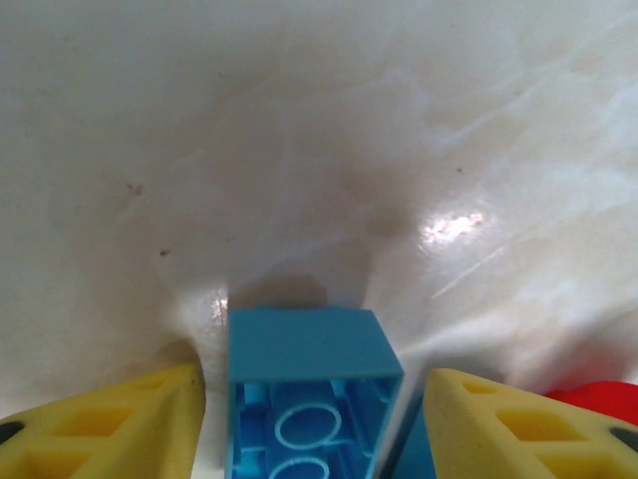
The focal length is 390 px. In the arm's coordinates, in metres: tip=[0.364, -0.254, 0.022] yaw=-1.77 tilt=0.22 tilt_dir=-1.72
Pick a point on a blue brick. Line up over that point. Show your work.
Blue brick: pixel (304, 344)
Going straight down, the gripper lands at: (315, 386)
Offset right in the picture: about -0.004 m
Offset up in the picture: about 0.022 m
Picture right, in the arm's axes = (cos(yaw), sin(yaw)) = (cos(-1.77), sin(-1.77)) = (-0.198, -0.980)
Picture up, in the arm's axes = (-sin(yaw), cos(yaw)) = (0.980, -0.198)
Move = offset right * picture right + offset up * picture up = -0.004 * (-0.198, -0.980) + 0.022 * (0.980, -0.198) = (0.022, 0.000) m
New position = tip + move = (0.364, -0.254) + (0.022, 0.000) = (0.386, -0.254) m
Distance to move = sqrt(0.022^2 + 0.000^2) = 0.022 m
Lined up already (within 0.02 m)? 0.022 >= 0.02, so no
